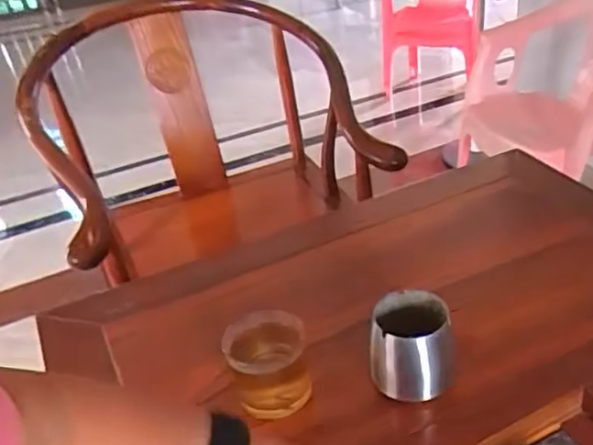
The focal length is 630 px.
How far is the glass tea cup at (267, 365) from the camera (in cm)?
63.1
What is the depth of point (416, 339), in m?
0.597
